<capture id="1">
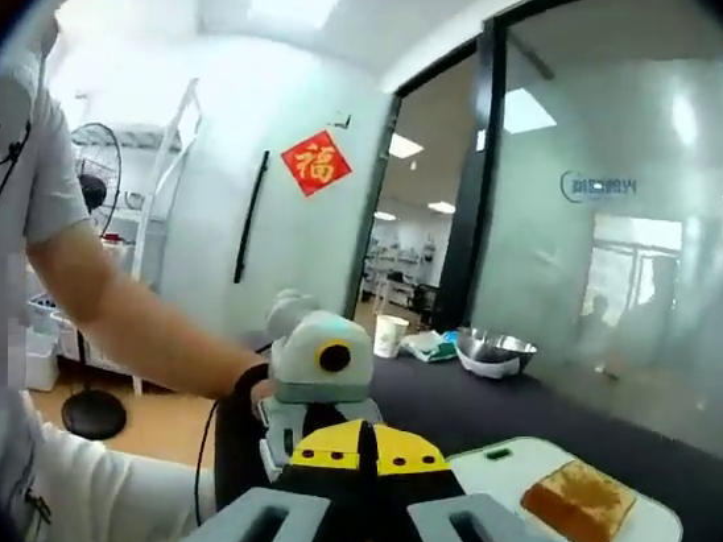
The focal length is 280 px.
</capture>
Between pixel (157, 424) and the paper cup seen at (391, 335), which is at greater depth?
Pixel (157, 424)

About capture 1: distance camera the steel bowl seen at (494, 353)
0.50 m

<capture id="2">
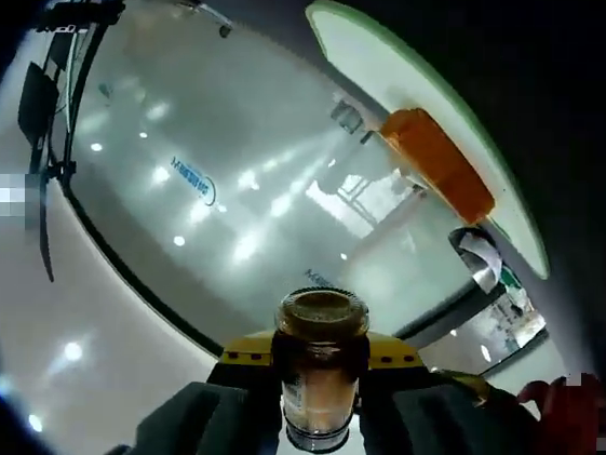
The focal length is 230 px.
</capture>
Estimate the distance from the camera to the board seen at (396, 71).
0.10 m

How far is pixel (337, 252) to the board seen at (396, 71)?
0.69 m

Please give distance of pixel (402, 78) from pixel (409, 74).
0.02 m

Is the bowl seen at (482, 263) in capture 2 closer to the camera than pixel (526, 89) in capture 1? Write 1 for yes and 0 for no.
1

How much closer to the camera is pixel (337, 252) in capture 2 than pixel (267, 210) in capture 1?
0.84 m

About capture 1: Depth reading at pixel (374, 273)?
1.76 m

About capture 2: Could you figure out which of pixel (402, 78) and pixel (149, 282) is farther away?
Pixel (149, 282)

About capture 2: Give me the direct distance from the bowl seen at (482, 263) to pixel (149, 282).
1.59 m

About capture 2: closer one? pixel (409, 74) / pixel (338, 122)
Pixel (409, 74)

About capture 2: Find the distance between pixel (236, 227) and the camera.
0.81 m

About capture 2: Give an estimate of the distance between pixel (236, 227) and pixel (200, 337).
0.95 m

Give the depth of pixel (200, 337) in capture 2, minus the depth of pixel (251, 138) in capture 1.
-0.25 m

